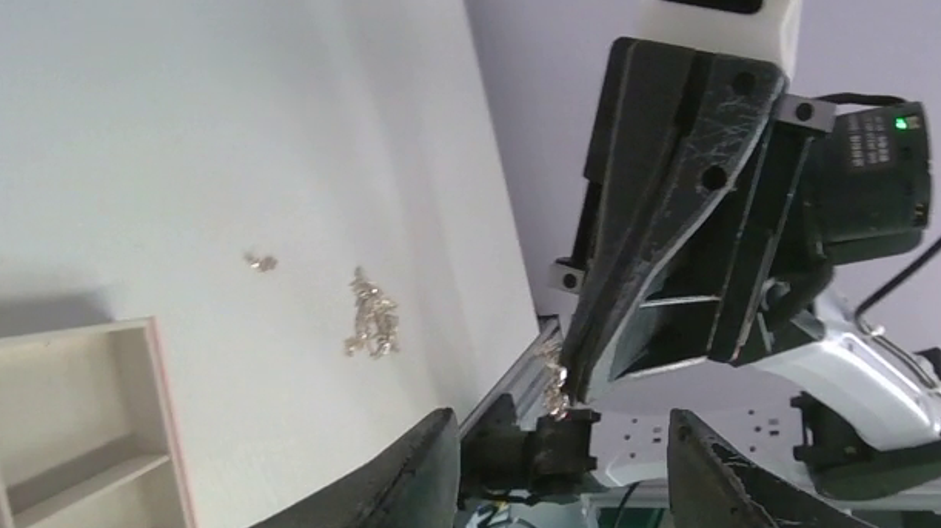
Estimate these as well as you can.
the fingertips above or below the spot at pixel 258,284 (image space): below
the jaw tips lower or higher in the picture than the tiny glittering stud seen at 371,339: lower
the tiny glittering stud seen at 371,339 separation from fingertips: 45 cm
